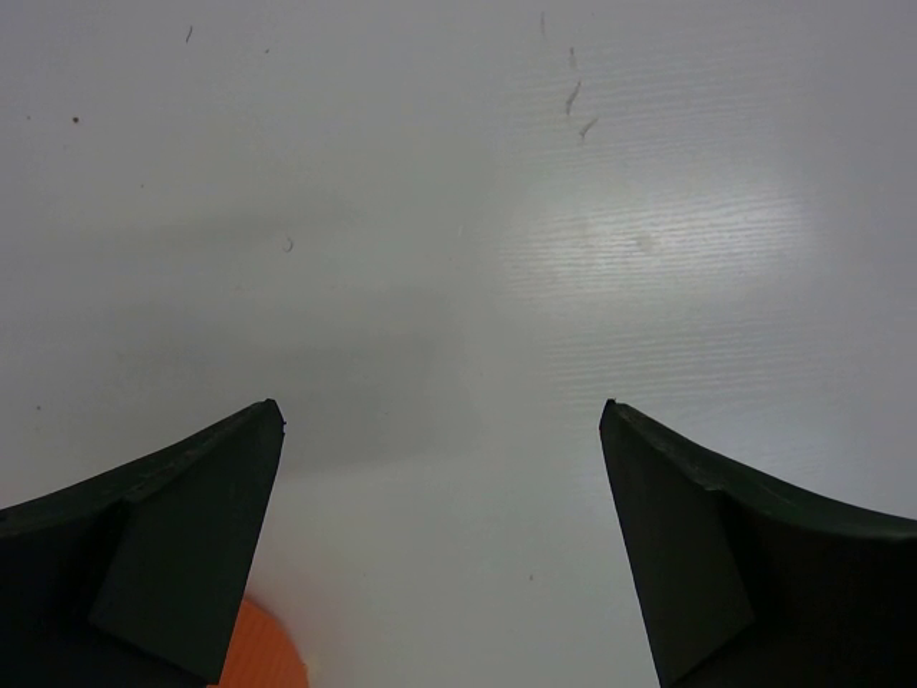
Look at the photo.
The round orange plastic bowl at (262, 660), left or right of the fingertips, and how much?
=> left by 3.8 in
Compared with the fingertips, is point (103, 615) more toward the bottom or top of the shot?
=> bottom
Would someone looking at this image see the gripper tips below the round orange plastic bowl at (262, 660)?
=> no
